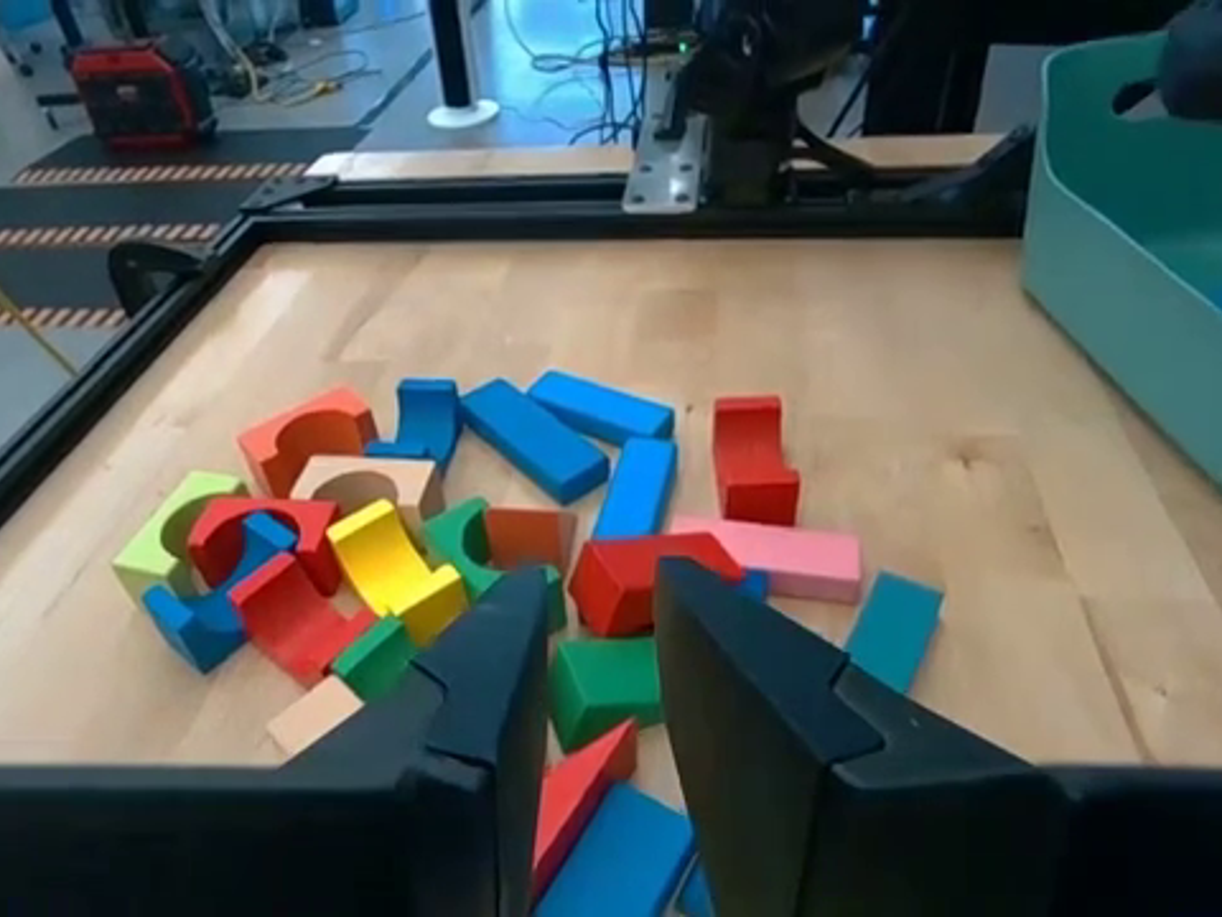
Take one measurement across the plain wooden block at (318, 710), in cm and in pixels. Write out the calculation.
Real size: about 2.8 cm
Edge pixels: (275, 743), (347, 690)
Size in pixels = sqrt((347 - 275)^2 + (743 - 690)^2) = 89 px
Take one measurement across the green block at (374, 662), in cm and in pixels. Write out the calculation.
Real size: about 2.7 cm
Edge pixels: (350, 687), (404, 633)
Size in pixels = sqrt((404 - 350)^2 + (687 - 633)^2) = 76 px
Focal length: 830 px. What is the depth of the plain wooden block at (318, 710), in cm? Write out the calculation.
Depth = focal length * real size / size in pixels = 830 * 2.8 / 89 = 26.1 cm
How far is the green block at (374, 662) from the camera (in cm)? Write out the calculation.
Depth = focal length * real size / size in pixels = 830 * 2.7 / 76 = 29.5 cm
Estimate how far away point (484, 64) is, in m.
3.89
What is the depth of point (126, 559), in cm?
34.3
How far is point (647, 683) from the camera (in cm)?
29.1
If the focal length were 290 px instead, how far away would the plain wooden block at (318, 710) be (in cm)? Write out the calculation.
Depth = focal length * real size / size in pixels = 290 * 2.8 / 89 = 9.1 cm
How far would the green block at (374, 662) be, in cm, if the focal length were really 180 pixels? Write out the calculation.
Depth = focal length * real size / size in pixels = 180 * 2.7 / 76 = 6.4 cm
